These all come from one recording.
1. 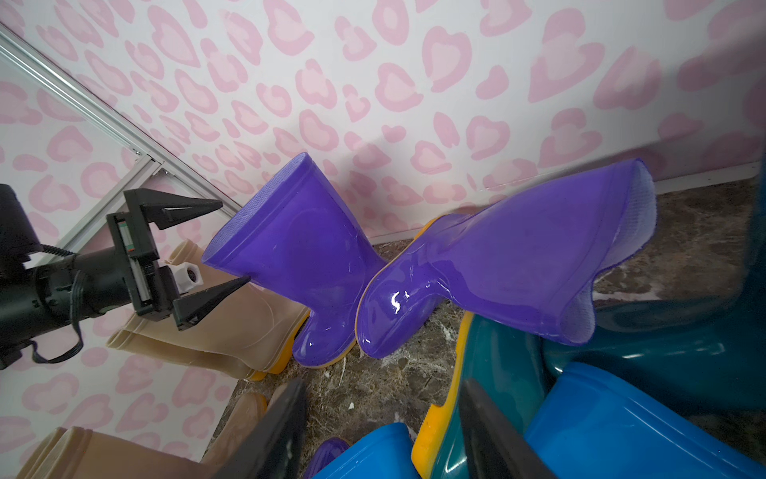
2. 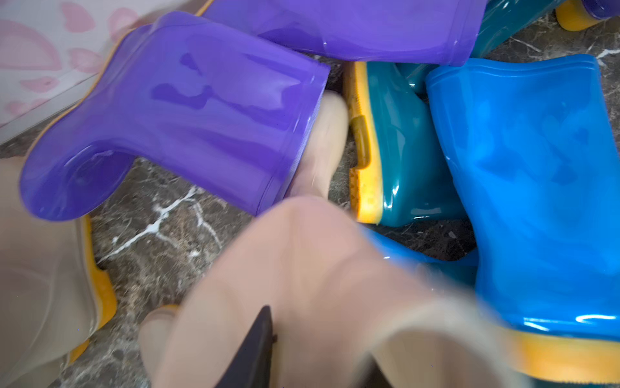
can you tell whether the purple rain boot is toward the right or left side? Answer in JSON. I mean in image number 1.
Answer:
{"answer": "right"}
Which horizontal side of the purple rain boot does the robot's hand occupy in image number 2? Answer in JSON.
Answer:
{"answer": "right"}
